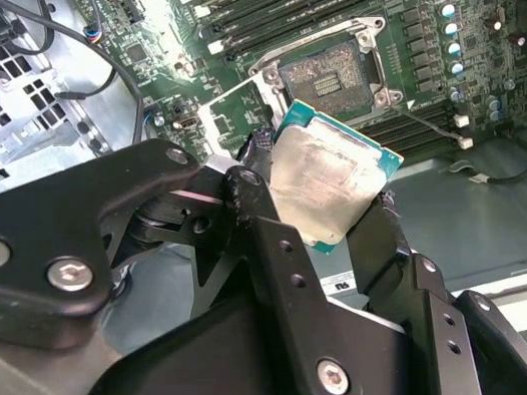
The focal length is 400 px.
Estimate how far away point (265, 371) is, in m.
0.065
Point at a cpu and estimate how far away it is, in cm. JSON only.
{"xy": [329, 182], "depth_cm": 13.8}
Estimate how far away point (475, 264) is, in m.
0.239
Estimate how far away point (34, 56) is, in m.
0.305
